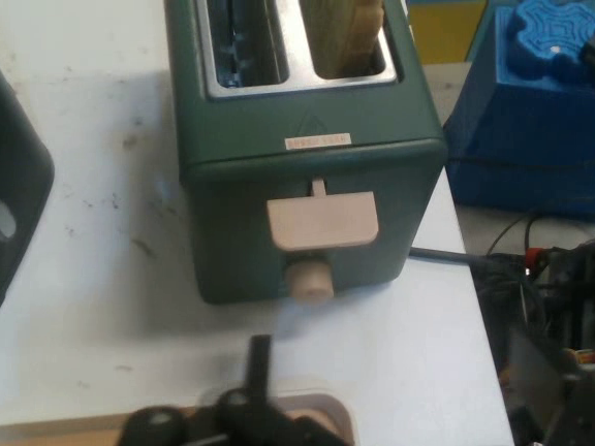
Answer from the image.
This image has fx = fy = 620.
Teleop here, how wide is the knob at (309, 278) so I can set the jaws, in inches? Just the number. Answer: 1.0
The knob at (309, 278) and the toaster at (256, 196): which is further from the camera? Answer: knob
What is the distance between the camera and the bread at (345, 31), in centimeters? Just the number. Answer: 31.9
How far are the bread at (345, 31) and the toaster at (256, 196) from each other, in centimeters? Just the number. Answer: 9.9
